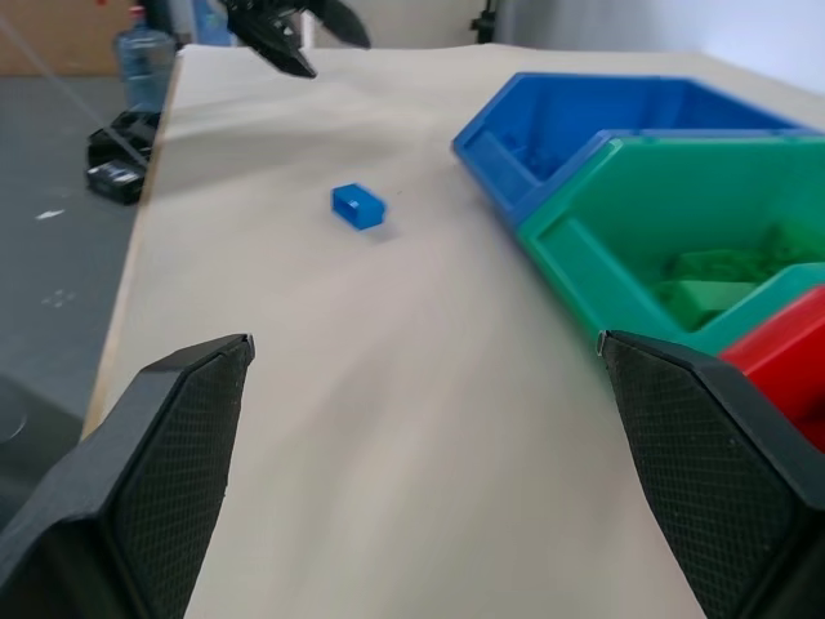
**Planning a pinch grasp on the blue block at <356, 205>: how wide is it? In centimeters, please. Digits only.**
2.2

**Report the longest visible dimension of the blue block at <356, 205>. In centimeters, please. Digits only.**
3.6

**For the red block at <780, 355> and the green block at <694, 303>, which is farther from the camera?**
green block

